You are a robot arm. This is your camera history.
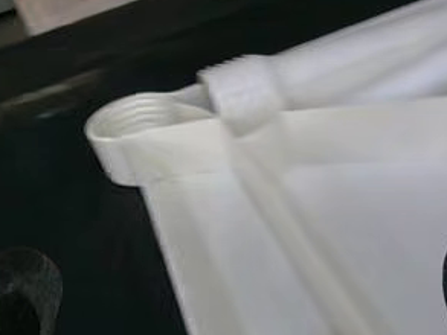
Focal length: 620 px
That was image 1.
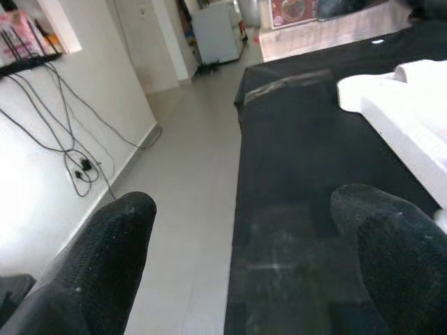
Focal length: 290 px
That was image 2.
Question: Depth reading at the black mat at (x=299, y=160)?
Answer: About 32.2 centimetres.

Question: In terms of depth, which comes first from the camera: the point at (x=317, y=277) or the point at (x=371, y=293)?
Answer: The point at (x=371, y=293), it seems.

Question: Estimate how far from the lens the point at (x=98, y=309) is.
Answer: Maybe 6.2 centimetres.

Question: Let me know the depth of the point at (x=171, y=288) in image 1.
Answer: 26.9 centimetres.

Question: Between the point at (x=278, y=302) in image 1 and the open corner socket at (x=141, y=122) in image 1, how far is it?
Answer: That's roughly 15.5 centimetres.

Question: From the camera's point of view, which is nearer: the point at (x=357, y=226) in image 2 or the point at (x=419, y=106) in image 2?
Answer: the point at (x=357, y=226) in image 2

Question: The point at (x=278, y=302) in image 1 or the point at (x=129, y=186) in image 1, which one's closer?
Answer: It looks like the point at (x=278, y=302) in image 1 is nearer.

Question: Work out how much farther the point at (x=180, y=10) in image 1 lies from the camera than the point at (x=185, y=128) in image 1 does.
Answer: Just about 28.7 centimetres.

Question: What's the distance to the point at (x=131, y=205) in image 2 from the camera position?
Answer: 8.4 centimetres from the camera.

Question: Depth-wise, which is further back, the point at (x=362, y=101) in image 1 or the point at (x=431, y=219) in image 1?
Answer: My answer is the point at (x=362, y=101) in image 1.

